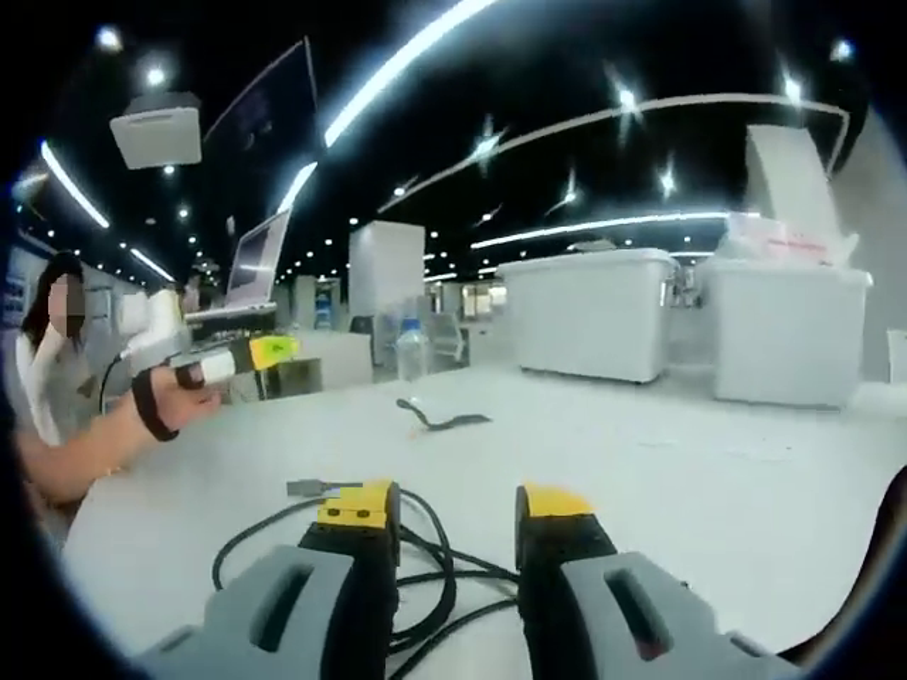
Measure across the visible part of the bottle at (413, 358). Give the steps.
Actual span ≈ 11.0 cm
Opposite edges: (413, 318), (413, 381)
Span in the image = 381 − 318 = 63 px
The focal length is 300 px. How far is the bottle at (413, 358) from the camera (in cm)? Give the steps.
Depth = focal length × actual span / span in the image = 300 × 11.0 / 63 = 52.4 cm
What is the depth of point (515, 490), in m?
0.230
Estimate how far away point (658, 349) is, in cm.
53.6
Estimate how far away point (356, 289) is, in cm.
496.9
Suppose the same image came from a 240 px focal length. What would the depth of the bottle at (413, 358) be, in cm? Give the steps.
Depth = focal length × actual span / span in the image = 240 × 11.0 / 63 = 41.9 cm
